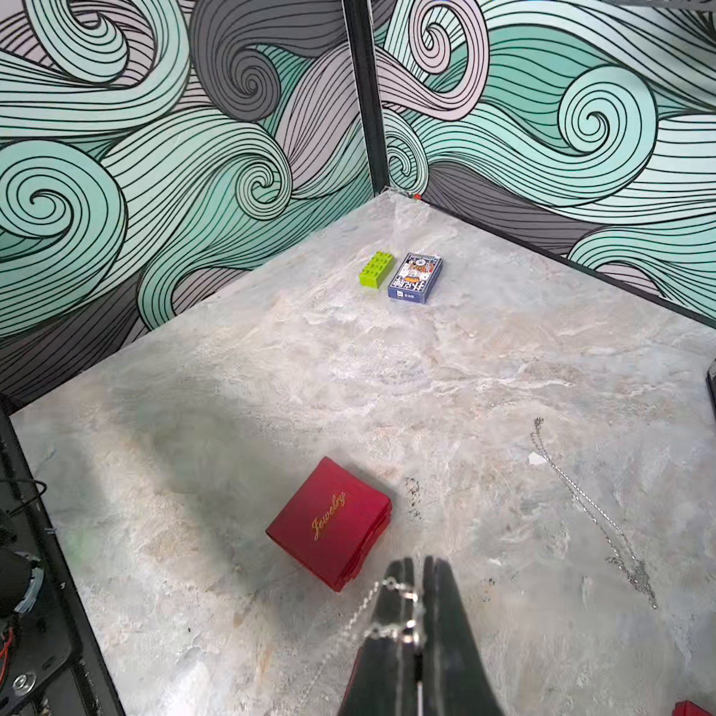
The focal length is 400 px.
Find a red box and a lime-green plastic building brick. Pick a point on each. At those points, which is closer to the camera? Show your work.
Red box: at (334, 518), depth ≈ 37.6 cm
Lime-green plastic building brick: at (377, 267), depth ≈ 65.3 cm
Comparison: 37.6 < 65.3
Closer: red box
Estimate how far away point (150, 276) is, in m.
0.651
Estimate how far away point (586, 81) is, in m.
0.528
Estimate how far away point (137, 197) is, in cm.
59.3
